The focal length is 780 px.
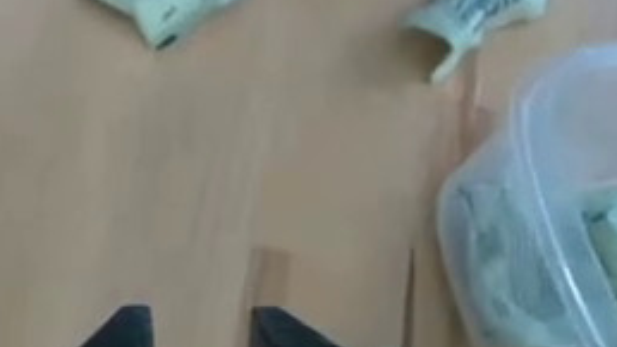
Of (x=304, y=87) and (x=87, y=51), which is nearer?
(x=87, y=51)

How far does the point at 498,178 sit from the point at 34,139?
0.122 metres

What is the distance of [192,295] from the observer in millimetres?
190

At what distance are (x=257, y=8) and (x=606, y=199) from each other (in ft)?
0.367

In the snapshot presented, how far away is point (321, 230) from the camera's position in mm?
212

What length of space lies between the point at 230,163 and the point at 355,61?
0.055m

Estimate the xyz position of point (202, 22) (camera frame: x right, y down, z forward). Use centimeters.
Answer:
(-3.1, -4.3, 22.2)

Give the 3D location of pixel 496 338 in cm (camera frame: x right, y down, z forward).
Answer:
(4.5, 4.1, 20.4)

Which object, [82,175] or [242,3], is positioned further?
[242,3]

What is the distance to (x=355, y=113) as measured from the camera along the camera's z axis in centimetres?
23.2

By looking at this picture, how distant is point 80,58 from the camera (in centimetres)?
20.4

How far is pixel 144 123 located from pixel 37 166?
0.104ft

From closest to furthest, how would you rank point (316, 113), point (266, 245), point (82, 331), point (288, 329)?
1. point (288, 329)
2. point (82, 331)
3. point (266, 245)
4. point (316, 113)

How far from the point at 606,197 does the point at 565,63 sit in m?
0.062

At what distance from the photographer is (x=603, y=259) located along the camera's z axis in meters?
0.217

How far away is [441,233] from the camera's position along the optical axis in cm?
22.1

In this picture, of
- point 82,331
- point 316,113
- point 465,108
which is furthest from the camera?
point 465,108

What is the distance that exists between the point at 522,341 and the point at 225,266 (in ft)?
0.238

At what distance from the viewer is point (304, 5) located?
0.791 feet

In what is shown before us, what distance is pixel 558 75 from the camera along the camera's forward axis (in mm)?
190

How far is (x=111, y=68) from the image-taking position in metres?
0.206

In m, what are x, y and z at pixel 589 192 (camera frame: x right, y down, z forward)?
(0.077, 0.006, 0.242)

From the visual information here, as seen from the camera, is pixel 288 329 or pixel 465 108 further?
pixel 465 108
